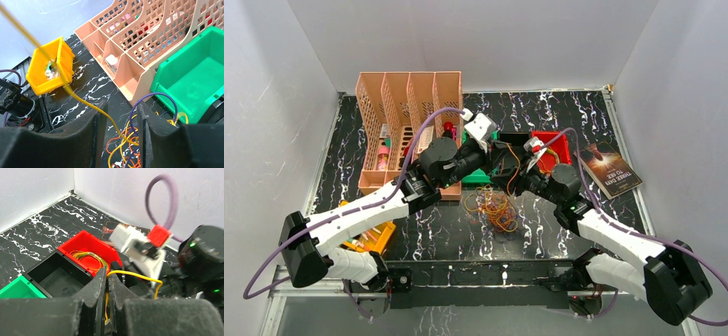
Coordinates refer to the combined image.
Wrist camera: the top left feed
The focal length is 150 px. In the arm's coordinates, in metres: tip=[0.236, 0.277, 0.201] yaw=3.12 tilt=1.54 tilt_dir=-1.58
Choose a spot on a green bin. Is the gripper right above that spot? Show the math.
Green bin: pixel (208, 66)
Spot straight below the gripper: (159, 150)
Error right in the image ≈ 0.141 m
Error up in the image ≈ 0.170 m
Image right, in the arm's axes = (cos(yaw), sin(yaw)) = (cos(3.12), sin(3.12)) = (-1.000, 0.022)
Image up, in the arm's axes = (-sin(yaw), cos(yaw)) = (-0.022, -1.000)
Move = error right × image right + error up × image up = 0.141 × (-1.000, 0.022) + 0.170 × (-0.022, -1.000) = (-0.145, -0.167) m
Goal = tip + move = (0.236, 0.277) + (-0.145, -0.167) = (0.091, 0.110) m
Length of the move = √((-0.145)² + (-0.167)²) = 0.221 m
Lined up (within 0.02 m)? 0.221 ≥ 0.02, so no
